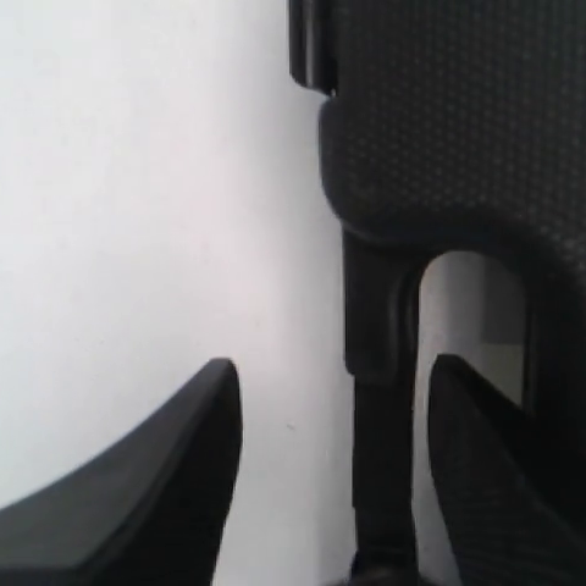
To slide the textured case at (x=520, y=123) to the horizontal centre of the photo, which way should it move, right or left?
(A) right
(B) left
B
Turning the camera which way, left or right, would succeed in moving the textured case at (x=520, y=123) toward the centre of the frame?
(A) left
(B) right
B
